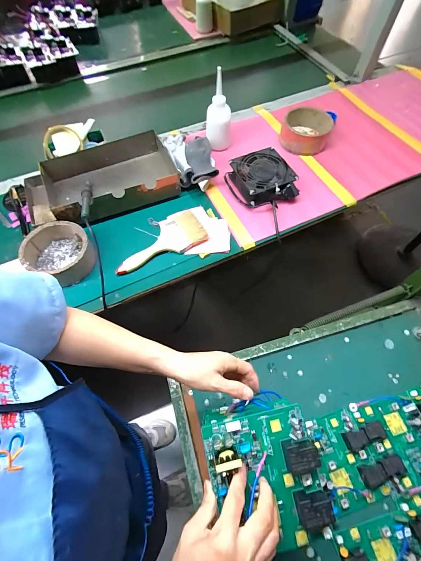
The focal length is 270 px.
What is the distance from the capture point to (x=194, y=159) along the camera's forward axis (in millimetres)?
613

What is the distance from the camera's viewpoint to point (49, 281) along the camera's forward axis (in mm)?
338

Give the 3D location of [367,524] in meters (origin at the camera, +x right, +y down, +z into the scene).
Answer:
(0.232, 0.361, 0.406)

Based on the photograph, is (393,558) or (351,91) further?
(351,91)

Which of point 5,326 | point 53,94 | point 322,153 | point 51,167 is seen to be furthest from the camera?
point 53,94

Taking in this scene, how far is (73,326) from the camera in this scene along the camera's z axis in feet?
1.145

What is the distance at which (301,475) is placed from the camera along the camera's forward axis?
0.289m

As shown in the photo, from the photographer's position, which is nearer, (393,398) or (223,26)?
(393,398)

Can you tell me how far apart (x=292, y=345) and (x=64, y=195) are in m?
0.595

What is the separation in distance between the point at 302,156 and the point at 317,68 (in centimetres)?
41.8

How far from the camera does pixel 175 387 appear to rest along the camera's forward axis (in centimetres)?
49.4

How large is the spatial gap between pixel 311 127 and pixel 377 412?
697mm

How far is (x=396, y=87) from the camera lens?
0.823 metres

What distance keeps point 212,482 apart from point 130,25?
4.608 feet

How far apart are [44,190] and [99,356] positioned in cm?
48.3

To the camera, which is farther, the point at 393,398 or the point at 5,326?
the point at 393,398

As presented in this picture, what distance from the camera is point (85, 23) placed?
909 millimetres

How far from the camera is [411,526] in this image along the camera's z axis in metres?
0.398

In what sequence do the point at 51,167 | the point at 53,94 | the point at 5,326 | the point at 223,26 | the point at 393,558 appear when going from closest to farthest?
1. the point at 5,326
2. the point at 393,558
3. the point at 51,167
4. the point at 53,94
5. the point at 223,26

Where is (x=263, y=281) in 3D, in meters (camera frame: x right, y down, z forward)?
(0.216, 0.004, 1.113)

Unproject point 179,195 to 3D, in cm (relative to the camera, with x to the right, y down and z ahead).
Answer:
(-7.2, -19.7, 63.8)

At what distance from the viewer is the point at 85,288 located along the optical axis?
0.529 metres

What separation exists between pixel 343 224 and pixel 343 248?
133mm
